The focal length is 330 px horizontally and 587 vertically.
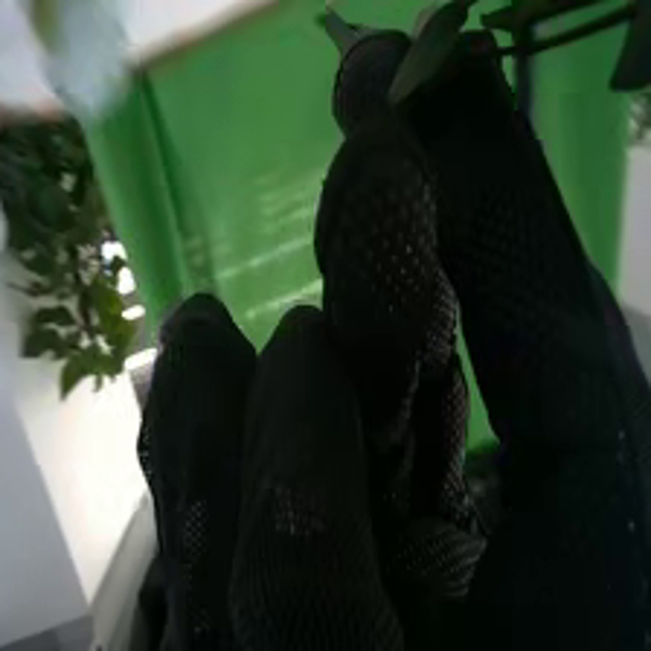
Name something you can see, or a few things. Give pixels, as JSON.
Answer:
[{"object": "leafy stem", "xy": [431, 50]}]

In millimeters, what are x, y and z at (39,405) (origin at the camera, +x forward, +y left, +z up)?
(2364, 2102, -336)

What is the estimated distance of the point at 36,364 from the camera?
7.809ft

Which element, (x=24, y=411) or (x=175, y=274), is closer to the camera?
(x=175, y=274)

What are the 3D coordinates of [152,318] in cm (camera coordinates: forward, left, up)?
(130.2, 70.1, 1.1)

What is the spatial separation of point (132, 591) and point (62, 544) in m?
0.73

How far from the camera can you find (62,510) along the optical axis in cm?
243.4

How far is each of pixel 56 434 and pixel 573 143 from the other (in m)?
3.33

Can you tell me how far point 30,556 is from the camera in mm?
2408

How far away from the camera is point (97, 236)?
251.3 centimetres

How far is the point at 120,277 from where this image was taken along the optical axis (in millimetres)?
2641

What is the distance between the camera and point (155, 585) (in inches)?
123.55

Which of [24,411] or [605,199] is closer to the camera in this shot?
[605,199]

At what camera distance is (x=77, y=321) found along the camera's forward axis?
248.6cm

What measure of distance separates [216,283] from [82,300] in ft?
6.22

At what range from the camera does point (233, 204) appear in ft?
4.04

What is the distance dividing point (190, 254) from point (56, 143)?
1830 mm
